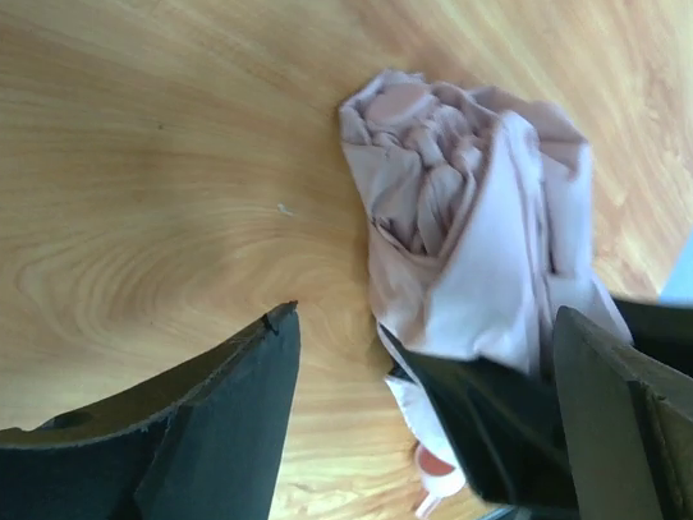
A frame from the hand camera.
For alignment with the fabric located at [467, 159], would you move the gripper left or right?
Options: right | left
right
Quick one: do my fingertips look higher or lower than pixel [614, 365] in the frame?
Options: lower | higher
higher
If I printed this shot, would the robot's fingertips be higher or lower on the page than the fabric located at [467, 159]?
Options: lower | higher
lower
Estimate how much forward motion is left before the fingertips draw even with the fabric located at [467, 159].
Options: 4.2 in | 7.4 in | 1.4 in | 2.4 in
1.4 in
